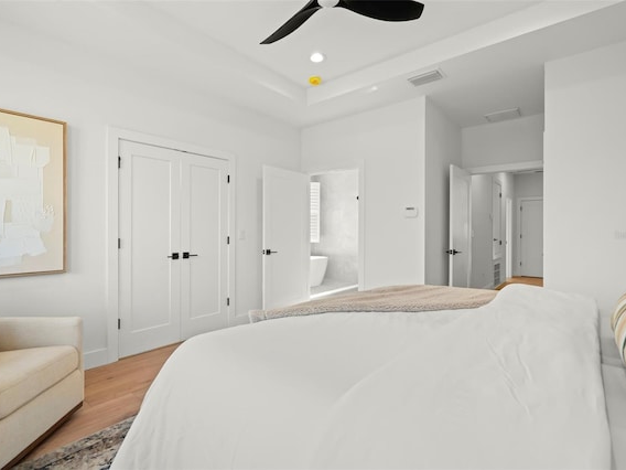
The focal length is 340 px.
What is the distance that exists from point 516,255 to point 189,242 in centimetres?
781

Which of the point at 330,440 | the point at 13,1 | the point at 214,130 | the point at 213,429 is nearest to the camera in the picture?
the point at 330,440

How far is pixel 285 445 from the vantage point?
77 centimetres

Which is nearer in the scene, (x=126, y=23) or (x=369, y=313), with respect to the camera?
(x=369, y=313)

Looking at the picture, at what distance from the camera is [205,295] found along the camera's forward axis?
368cm

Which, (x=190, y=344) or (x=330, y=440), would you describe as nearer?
(x=330, y=440)

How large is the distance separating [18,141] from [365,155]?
3376 millimetres

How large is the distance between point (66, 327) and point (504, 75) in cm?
409

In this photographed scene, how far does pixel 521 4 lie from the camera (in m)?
2.51

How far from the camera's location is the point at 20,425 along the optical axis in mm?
1551

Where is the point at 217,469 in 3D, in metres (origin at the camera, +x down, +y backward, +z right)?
(0.60, -0.85, -0.25)

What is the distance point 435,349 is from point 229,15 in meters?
2.76

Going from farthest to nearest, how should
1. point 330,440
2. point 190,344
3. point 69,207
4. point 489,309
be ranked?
point 69,207 → point 489,309 → point 190,344 → point 330,440

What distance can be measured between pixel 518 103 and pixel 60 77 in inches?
180

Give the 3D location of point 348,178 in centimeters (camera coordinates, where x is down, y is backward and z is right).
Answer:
(-111, -658, 69)

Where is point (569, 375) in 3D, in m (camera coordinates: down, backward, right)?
(0.35, -0.87, 0.64)

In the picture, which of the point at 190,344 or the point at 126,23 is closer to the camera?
the point at 190,344

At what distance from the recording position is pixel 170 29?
8.61ft

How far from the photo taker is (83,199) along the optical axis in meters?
2.75

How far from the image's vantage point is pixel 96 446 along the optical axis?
172cm

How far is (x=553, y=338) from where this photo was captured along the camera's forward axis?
112 cm

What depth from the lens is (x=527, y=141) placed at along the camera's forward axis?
14.3 ft

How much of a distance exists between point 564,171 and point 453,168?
1.33 metres
